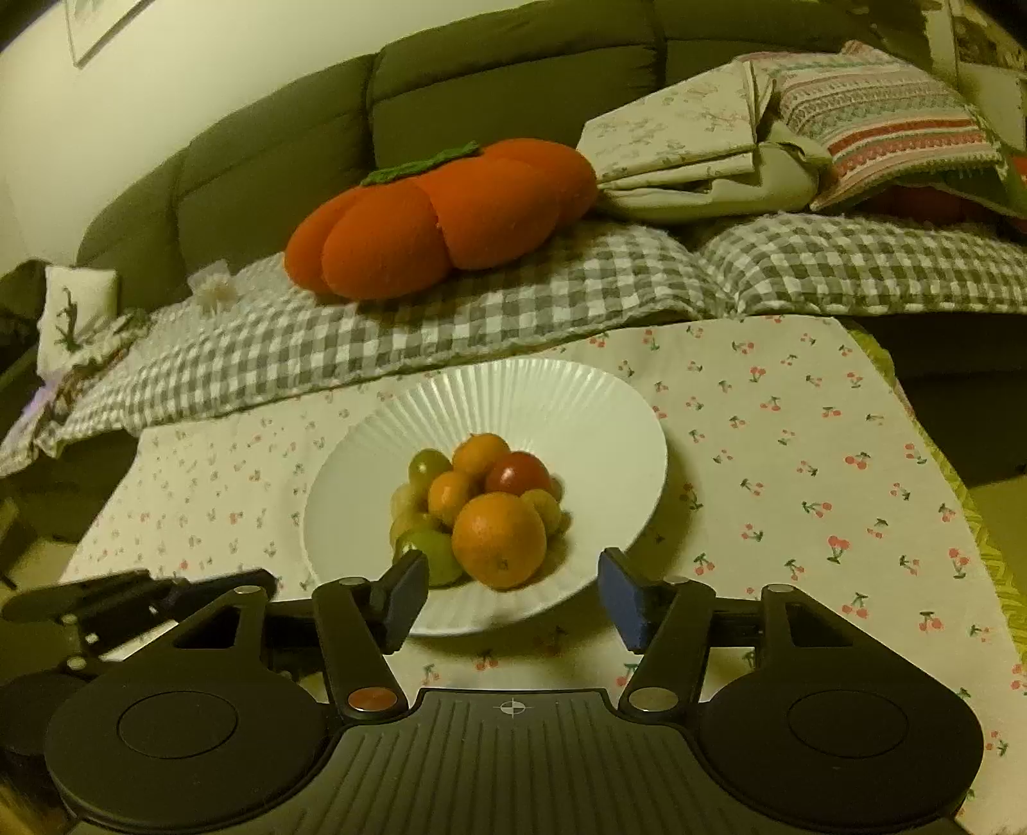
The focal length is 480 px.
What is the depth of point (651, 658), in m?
0.067
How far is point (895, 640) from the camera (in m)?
0.156
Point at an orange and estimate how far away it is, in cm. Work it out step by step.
Pixel: (497, 532)
Endpoints: (458, 514), (539, 564)
Span in pixels = √((539 − 458)² + (564 − 514)²) = 95 px
Actual span ≈ 4.2 cm
Depth = focal length × actual span ÷ span in pixels = 480 × 4.2 ÷ 95 = 21.2 cm
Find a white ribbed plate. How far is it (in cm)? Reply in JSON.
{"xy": [594, 430], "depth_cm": 28.7}
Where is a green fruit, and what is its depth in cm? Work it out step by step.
Pixel: (443, 572)
Endpoints: (402, 535), (461, 575)
Span in pixels = √((461 − 402)² + (575 − 535)²) = 71 px
Actual span ≈ 3.4 cm
Depth = focal length × actual span ÷ span in pixels = 480 × 3.4 ÷ 71 = 23.0 cm
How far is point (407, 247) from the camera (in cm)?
39.3
